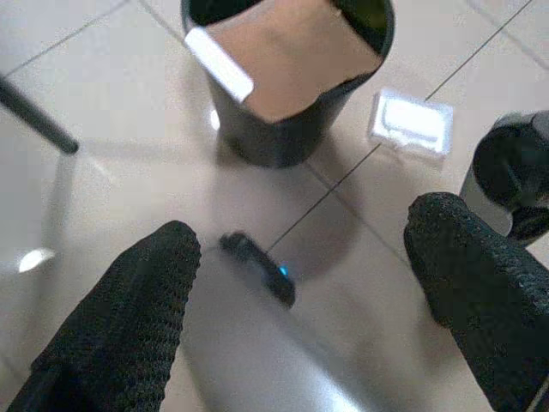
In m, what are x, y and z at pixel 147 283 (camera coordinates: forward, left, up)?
(0.069, 0.026, -0.015)

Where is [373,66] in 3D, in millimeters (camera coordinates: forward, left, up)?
(415, -115, 169)

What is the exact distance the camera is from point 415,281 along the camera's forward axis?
598mm

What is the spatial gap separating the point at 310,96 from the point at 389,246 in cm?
32.8

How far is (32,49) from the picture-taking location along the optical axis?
0.633m

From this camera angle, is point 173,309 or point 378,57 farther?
point 378,57

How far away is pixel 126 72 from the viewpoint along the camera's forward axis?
64.2 cm

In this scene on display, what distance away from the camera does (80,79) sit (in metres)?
0.629

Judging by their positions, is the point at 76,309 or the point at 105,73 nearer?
the point at 76,309

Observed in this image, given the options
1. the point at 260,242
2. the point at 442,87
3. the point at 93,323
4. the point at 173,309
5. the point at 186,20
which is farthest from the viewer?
the point at 442,87

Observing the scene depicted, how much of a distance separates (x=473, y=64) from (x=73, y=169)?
80.5cm

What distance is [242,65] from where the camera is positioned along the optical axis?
1.331 feet

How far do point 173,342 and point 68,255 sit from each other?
576 millimetres

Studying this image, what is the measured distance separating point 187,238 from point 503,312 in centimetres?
7.4

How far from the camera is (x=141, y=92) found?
63.5cm

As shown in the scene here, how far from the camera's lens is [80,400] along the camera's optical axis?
0.055 m

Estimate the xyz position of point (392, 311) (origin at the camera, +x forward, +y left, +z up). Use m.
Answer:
(0.581, -0.192, -0.174)

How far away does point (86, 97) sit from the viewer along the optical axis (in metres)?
0.622

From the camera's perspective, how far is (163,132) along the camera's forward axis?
0.621 metres

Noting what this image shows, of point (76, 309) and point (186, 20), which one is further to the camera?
point (186, 20)

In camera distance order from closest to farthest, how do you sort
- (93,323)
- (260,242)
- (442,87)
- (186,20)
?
1. (93,323)
2. (186,20)
3. (260,242)
4. (442,87)

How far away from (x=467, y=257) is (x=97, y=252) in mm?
600

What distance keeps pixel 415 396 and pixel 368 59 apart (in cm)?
50.9
